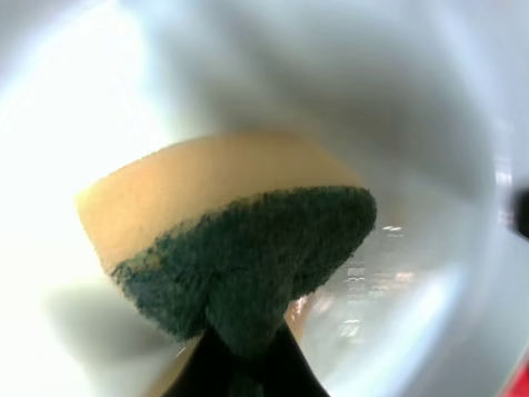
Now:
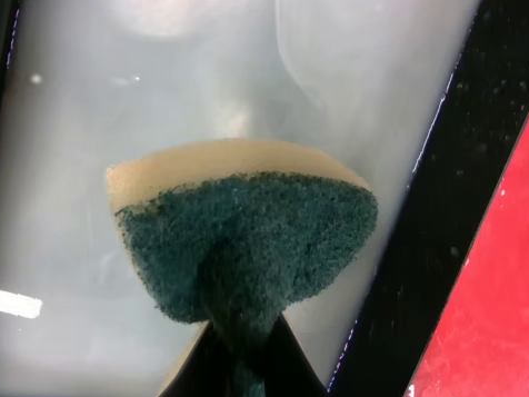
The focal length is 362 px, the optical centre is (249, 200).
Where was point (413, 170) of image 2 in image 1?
out of view
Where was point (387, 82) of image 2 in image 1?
out of view
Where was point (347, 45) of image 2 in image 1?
out of view
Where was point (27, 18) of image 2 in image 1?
out of view
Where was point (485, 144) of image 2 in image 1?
out of view
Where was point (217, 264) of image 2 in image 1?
moved
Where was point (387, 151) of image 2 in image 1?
out of view
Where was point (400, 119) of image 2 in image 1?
out of view
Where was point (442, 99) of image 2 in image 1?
out of view
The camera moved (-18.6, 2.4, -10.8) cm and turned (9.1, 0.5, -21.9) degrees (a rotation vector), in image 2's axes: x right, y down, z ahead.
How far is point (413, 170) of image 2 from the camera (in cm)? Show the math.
In image 1: out of view, so can't triangulate
Estimated depth ≈ 16.9 cm
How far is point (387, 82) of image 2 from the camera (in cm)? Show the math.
In image 1: out of view, so can't triangulate
Estimated depth ≈ 15.6 cm
